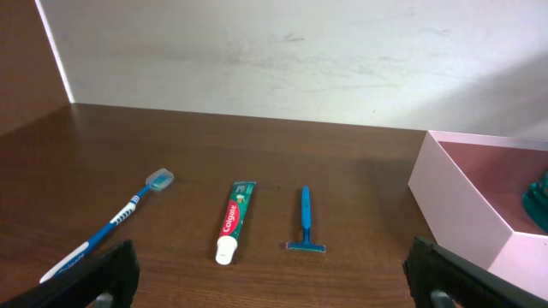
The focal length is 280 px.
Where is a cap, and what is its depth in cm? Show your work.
Pixel: (227, 244)
Endpoints: (224, 265), (228, 236)
Span in pixels = √((228 − 224)² + (265 − 236)²) = 29 px
True span ≈ 2.8 cm
Depth = focal length × true span ÷ span in pixels = 280 × 2.8 ÷ 29 = 27.0 cm
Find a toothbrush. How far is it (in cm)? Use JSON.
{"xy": [157, 182], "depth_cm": 38.3}
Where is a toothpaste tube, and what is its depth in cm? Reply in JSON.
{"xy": [242, 188], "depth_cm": 37.7}
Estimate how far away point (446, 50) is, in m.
0.524
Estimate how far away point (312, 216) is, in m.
0.359
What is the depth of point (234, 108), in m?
0.629
